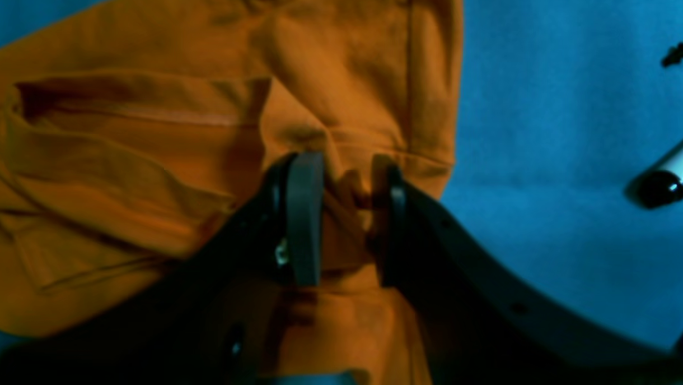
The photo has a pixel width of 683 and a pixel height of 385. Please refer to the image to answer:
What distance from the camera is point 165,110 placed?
0.13m

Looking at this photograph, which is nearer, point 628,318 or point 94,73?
point 94,73

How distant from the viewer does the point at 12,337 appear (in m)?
0.13

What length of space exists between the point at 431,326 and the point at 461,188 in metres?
0.08

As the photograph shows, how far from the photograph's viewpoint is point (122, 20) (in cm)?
12.8

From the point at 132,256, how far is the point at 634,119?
23.9 centimetres

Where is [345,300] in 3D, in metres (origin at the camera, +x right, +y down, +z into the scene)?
(0.002, 0.045, 0.127)

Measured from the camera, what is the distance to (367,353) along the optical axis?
0.13m

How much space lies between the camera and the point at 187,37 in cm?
13.0

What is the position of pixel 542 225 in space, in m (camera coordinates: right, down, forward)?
(0.097, 0.016, 0.146)

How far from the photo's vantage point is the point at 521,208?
0.480ft

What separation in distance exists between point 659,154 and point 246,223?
7.58 inches

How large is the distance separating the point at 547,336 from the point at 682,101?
0.18m

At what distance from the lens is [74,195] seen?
12.5 cm

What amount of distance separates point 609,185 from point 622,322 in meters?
0.07

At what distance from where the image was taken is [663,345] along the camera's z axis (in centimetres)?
14.7

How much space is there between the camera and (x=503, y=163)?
0.15 metres

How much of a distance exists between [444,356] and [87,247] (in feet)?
0.48

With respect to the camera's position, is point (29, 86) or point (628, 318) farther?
point (628, 318)

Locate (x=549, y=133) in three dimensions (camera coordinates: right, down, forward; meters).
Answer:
(0.100, -0.028, 0.146)
